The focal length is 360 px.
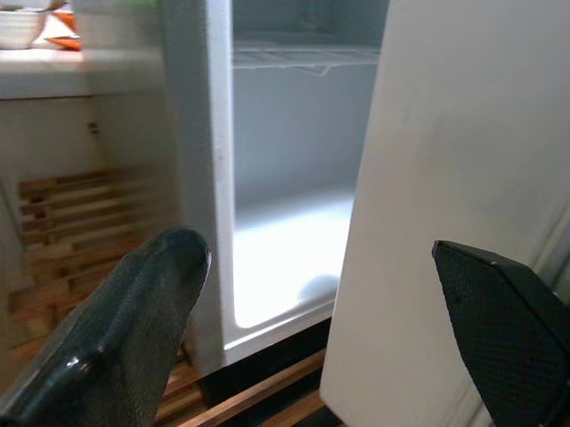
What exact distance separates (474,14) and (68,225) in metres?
0.507

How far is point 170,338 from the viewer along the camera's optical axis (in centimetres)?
7.7

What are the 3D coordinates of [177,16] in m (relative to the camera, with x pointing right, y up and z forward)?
(-0.053, 0.094, 0.169)

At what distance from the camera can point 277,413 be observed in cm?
27.7

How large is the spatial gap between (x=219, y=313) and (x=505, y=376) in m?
0.223

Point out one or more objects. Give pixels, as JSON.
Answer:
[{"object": "fridge", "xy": [294, 179]}, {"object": "wire shelf", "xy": [303, 55]}]

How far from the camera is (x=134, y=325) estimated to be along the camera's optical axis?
0.198 feet

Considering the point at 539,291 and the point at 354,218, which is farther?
the point at 354,218

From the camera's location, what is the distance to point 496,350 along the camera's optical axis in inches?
2.92

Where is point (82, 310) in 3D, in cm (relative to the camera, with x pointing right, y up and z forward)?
(-3.6, -1.7, 6.2)

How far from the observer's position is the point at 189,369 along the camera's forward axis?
0.296m

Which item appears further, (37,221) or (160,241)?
(37,221)

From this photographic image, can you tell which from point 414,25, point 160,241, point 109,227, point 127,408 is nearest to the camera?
point 127,408

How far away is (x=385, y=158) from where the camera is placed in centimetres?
15.2

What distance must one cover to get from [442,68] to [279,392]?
263 millimetres

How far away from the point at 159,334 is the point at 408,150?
0.371ft

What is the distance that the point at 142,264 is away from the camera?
0.072 m

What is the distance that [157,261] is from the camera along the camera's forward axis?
74 mm
